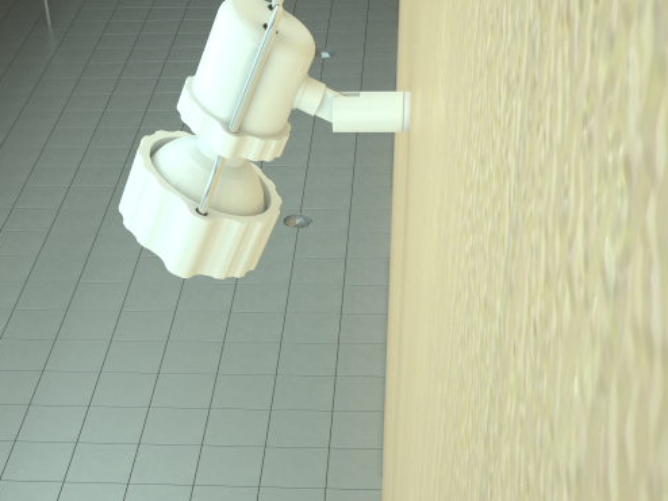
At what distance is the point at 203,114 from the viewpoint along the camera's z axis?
34.9 inches

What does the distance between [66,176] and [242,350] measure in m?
2.62

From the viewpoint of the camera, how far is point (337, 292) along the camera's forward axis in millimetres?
7160

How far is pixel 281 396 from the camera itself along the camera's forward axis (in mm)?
6209

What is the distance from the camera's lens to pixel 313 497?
546 centimetres

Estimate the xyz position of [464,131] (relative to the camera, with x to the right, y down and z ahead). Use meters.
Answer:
(0.02, -0.02, 0.21)

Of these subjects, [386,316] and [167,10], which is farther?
[167,10]

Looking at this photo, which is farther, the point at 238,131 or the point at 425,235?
the point at 238,131

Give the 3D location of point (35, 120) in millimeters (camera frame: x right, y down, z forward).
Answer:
(-2257, -929, 9463)

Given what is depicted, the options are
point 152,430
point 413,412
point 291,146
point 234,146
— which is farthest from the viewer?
point 291,146

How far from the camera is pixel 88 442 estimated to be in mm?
5861

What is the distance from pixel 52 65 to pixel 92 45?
1.69 ft

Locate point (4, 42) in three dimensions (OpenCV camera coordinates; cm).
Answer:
(-283, -168, 1094)

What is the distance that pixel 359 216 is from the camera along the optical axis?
26.3ft

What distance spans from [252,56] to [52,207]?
7553 millimetres

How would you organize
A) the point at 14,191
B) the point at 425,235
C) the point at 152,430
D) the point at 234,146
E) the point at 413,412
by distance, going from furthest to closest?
the point at 14,191, the point at 152,430, the point at 234,146, the point at 413,412, the point at 425,235

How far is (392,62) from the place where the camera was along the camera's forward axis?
10.3m

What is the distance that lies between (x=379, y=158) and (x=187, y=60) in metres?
2.45

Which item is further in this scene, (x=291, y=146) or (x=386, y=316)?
(x=291, y=146)

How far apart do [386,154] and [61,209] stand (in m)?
2.30

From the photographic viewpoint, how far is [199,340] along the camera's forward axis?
22.0 feet

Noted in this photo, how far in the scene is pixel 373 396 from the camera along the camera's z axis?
6.20m

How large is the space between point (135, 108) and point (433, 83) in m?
9.42
